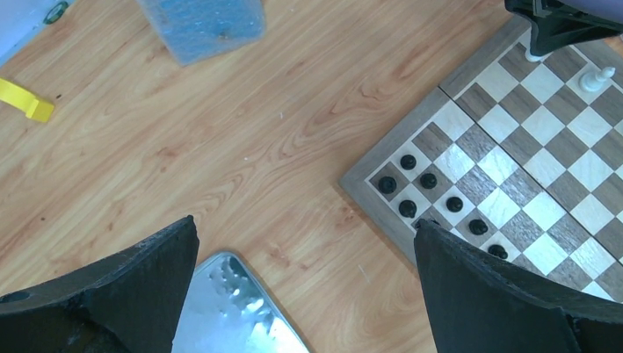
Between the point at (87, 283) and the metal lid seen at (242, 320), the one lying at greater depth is the metal lid seen at (242, 320).
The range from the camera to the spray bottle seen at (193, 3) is 357 mm.
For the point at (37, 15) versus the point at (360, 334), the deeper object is the point at (37, 15).
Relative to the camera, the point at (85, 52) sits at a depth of 480 mm.
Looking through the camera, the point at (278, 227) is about 429 mm away.
